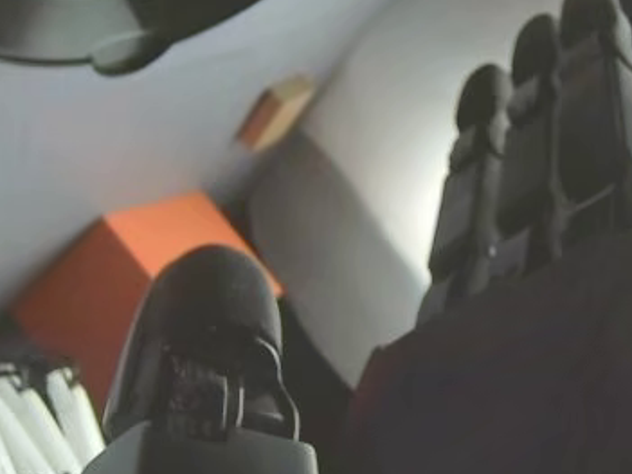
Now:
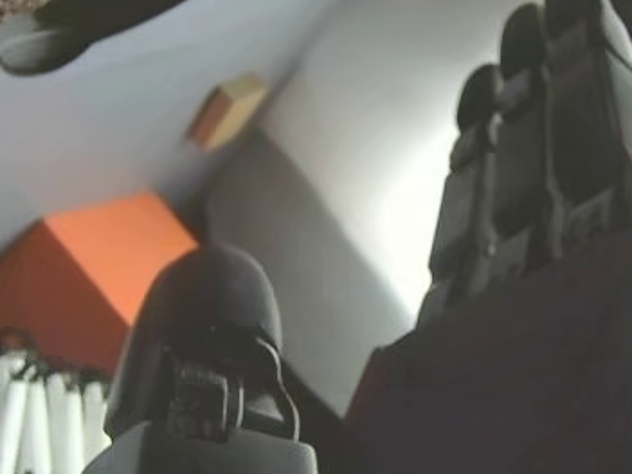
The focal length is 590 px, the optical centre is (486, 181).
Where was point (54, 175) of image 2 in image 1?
[117, 174]
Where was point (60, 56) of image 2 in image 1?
[143, 57]
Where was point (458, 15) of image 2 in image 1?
[499, 15]
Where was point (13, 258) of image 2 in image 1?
[74, 255]
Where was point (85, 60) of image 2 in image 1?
[163, 61]
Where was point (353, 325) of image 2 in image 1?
[392, 322]
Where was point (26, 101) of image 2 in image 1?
[100, 102]
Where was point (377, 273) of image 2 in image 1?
[416, 270]
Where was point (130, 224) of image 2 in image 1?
[182, 222]
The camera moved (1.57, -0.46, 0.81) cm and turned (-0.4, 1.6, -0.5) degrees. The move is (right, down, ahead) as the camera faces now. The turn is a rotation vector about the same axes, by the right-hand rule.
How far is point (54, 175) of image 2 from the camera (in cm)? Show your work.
In image 1: (117, 174)
Lens distortion: small
Corrected for the turn = (117, 174) rotated by (0.4, -1.6, 0.5) degrees = (94, 166)
Disparity in x = 94 - 54 = 40 px
Pixels from centre = 94 - 486 = -392 px
Depth = (focal length * move right - pixels from centre * move ahead) / disparity = (590 * 1.57 - (-392) * 0.81) / 40 = (926.3 - (-317.52)) / 40 = 1243.82 / 40 = 31.1 cm
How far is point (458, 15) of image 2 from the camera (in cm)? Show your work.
In image 1: (499, 15)
Lens distortion: small
Corrected for the turn = (499, 15) rotated by (0.4, -1.6, 0.5) degrees = (484, 11)
Disparity in x = 484 - 458 = 26 px
Pixels from centre = 484 - 486 = -2 px
Depth = (focal length * move right - pixels from centre * move ahead) / disparity = (590 * 1.57 - (-2) * 0.81) / 26 = (926.3 - (-1.62)) / 26 = 927.92 / 26 = 35.7 cm
